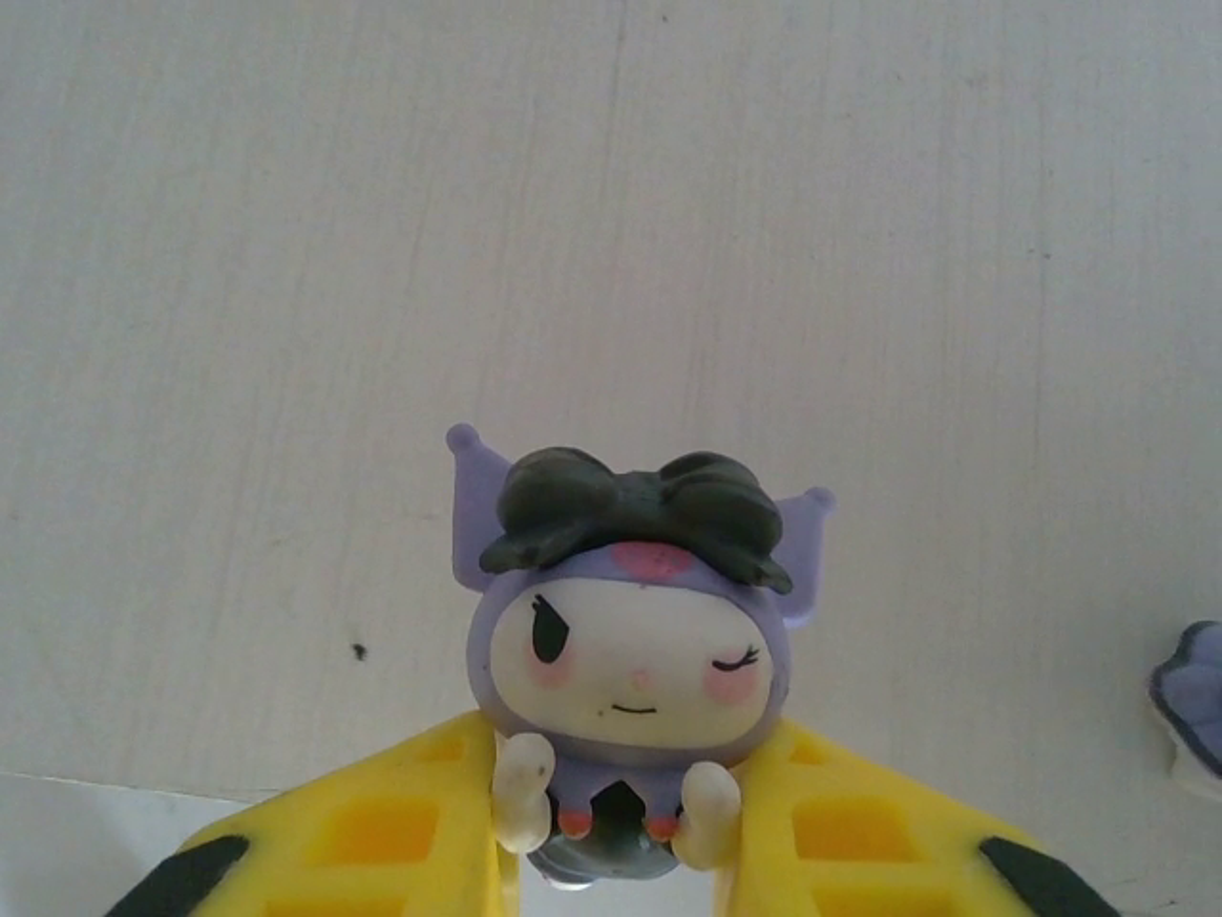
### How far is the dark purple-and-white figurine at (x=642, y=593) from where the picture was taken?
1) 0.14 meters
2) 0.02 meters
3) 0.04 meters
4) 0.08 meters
4)

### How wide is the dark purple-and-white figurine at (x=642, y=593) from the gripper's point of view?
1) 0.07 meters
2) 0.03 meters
2)

